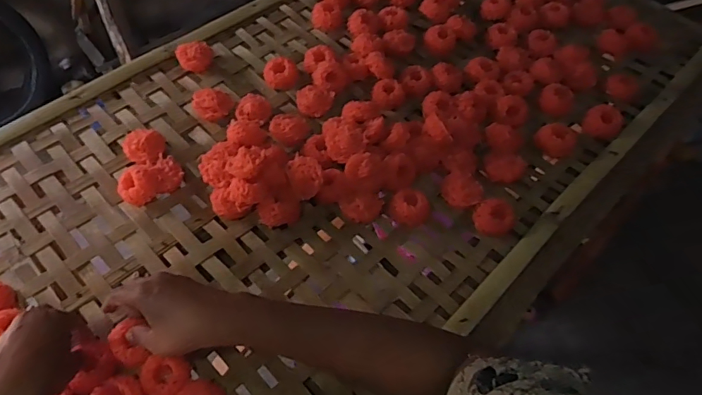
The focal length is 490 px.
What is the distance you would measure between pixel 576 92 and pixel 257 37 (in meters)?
0.519

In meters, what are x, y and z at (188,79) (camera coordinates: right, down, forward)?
(-0.254, -0.183, 0.741)

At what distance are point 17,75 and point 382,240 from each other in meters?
1.879

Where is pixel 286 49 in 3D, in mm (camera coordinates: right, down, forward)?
(-107, -243, 798)

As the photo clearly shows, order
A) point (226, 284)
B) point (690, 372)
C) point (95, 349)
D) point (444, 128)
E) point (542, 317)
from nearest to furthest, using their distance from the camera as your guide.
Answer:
point (95, 349) → point (226, 284) → point (444, 128) → point (690, 372) → point (542, 317)

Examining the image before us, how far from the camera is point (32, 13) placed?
5.931 feet

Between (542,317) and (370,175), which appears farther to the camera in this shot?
(542,317)

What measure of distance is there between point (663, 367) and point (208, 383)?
149.0cm

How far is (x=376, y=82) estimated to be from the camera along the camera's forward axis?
2.448ft

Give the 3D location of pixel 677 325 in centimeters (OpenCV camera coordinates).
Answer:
(88.4, 35.1, 139.2)

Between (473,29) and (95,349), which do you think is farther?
(473,29)

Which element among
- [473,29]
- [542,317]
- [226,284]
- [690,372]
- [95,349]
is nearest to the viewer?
[95,349]

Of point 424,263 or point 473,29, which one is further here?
point 473,29

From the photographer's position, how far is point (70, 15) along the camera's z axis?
193.6 centimetres

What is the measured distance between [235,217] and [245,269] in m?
0.076

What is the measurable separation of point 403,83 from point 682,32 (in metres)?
0.515

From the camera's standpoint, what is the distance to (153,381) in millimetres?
457

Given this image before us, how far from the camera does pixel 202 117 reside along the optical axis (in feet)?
2.239

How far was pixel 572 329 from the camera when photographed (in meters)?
1.613

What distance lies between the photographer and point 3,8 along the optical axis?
169.5cm

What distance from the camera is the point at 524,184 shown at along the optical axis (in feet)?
2.268

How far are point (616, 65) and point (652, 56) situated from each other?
0.054m

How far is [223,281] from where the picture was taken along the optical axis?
21.52 inches
